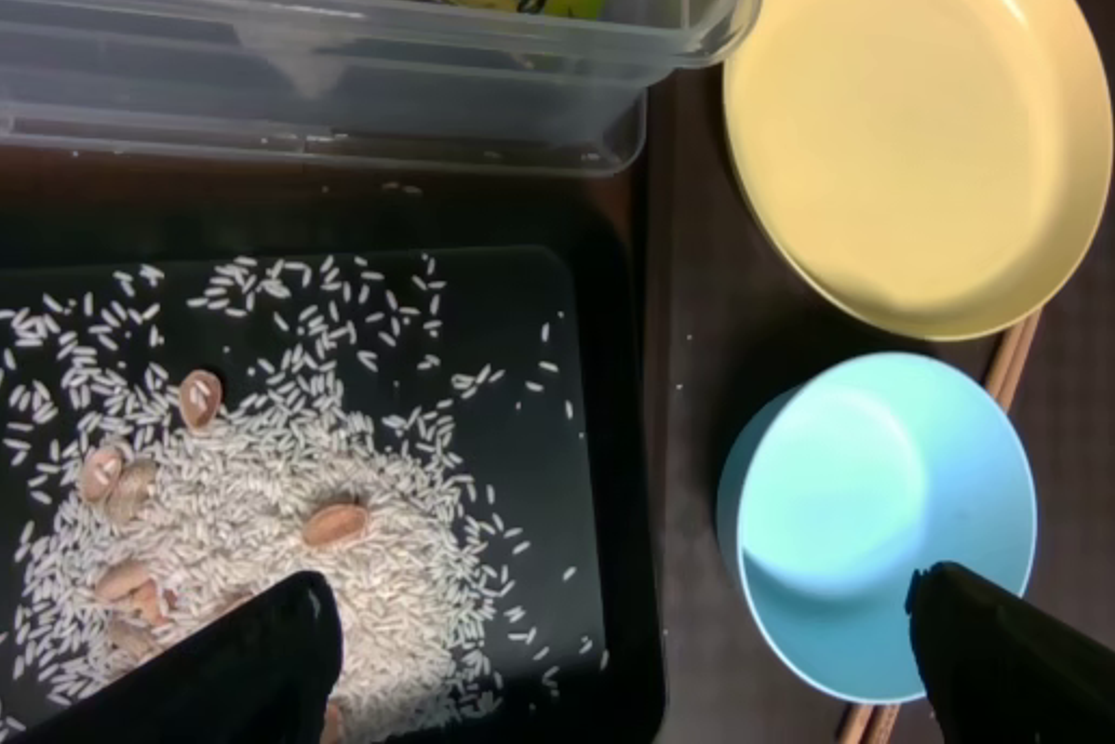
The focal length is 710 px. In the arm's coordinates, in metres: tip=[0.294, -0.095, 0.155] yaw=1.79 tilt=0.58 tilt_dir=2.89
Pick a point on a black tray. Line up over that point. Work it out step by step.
Black tray: at (55, 245)
Going straight down, the gripper lands at: (484, 473)
Gap right in the image ≈ -0.132 m
Gap up in the image ≈ 0.071 m
Image right, in the arm's axes = (cos(yaw), sin(yaw)) = (cos(1.79), sin(1.79)) = (-0.217, 0.976)
Image up, in the arm's axes = (-sin(yaw), cos(yaw)) = (-0.976, -0.217)
Move = gap right × image right + gap up × image up = -0.132 × (-0.217, 0.976) + 0.071 × (-0.976, -0.217) = (-0.041, -0.144) m
Goal = tip + move = (0.294, -0.095) + (-0.041, -0.144) = (0.253, -0.239) m
Length of the move = √((-0.041)² + (-0.144)²) = 0.150 m
Lined up before moving (within 0.02 m)? 0.150 ≥ 0.02, so no
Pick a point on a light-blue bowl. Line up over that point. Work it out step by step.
Light-blue bowl: at (876, 483)
Going straight down, the gripper lands at: (484, 473)
Gap right in the image ≈ 0.158 m
Gap up in the image ≈ -0.007 m
Image right, in the arm's axes = (cos(yaw), sin(yaw)) = (cos(1.79), sin(1.79)) = (-0.217, 0.976)
Image up, in the arm's axes = (-sin(yaw), cos(yaw)) = (-0.976, -0.217)
Move = gap right × image right + gap up × image up = 0.158 × (-0.217, 0.976) + (-0.007) × (-0.976, -0.217) = (-0.027, 0.156) m
Goal = tip + move = (0.294, -0.095) + (-0.027, 0.156) = (0.267, 0.061) m
Length of the move = √((-0.027)² + 0.156²) = 0.158 m
Lined up before moving (within 0.02 m)? 0.158 ≥ 0.02, so no
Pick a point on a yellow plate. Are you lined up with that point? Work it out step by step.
Yellow plate: at (919, 113)
Going straight down, the gripper lands at: (484, 473)
Gap right in the image ≈ 0.181 m
Gap up in the image ≈ 0.151 m
Image right, in the arm's axes = (cos(yaw), sin(yaw)) = (cos(1.79), sin(1.79)) = (-0.217, 0.976)
Image up, in the arm's axes = (-sin(yaw), cos(yaw)) = (-0.976, -0.217)
Move = gap right × image right + gap up × image up = 0.181 × (-0.217, 0.976) + 0.151 × (-0.976, -0.217) = (-0.187, 0.144) m
Goal = tip + move = (0.294, -0.095) + (-0.187, 0.144) = (0.107, 0.049) m
Length of the move = √((-0.187)² + 0.144²) = 0.236 m
Lined up (within 0.02 m)? 0.236 ≥ 0.02, so no
